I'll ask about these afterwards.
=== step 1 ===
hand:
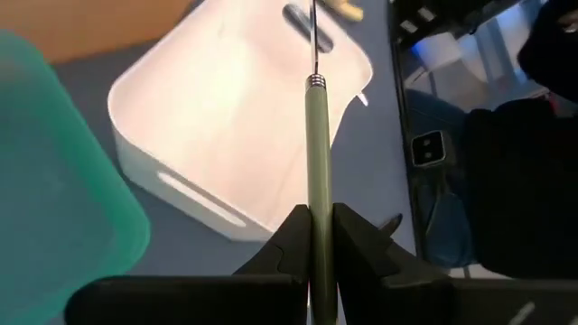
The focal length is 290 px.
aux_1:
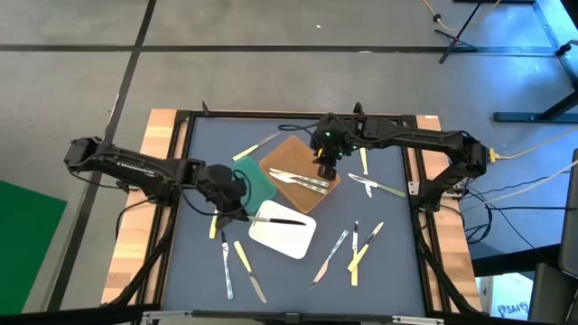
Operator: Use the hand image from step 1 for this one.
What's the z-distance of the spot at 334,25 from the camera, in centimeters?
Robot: 25.6 cm or so.
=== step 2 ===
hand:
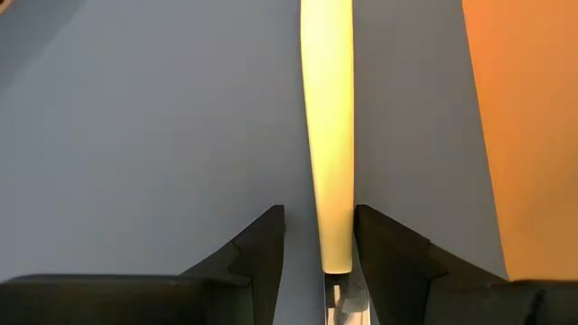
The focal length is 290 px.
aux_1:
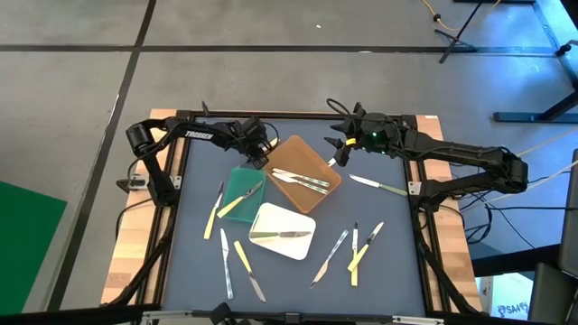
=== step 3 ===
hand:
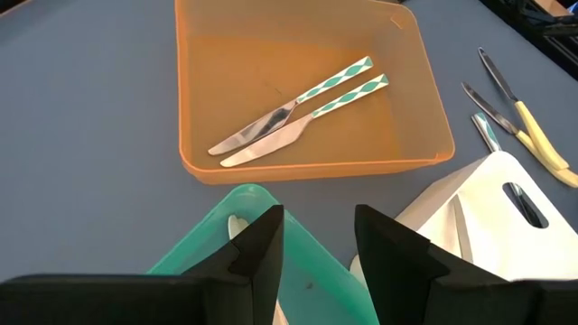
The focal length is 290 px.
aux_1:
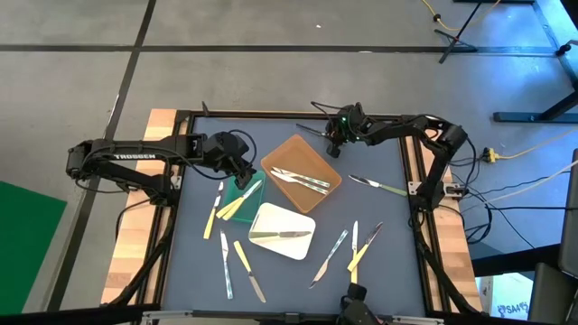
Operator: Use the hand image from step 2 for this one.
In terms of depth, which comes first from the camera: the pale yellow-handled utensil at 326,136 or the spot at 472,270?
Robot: The closer one is the spot at 472,270.
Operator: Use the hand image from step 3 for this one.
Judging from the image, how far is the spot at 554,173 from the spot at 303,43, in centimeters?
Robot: It's about 39.5 cm.
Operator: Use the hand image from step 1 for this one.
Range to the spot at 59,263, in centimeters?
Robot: It's about 17.2 cm away.
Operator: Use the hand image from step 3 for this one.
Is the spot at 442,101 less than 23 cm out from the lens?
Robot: nope
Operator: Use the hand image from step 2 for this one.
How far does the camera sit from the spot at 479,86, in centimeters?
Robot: Roughly 10.4 cm.
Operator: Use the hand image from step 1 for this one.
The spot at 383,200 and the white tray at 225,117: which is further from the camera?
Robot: The spot at 383,200 is further away.
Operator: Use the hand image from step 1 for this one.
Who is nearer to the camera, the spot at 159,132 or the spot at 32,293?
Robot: The spot at 32,293, I think.
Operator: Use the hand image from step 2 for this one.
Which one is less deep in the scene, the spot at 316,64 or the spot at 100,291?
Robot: The spot at 100,291, I think.
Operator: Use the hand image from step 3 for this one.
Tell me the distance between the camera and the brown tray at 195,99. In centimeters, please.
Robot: The depth is 29.3 cm.
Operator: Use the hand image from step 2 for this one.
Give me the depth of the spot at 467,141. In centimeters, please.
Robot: Estimated at 10.2 cm.
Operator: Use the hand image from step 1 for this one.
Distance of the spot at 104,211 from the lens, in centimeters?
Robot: Maybe 19.2 cm.
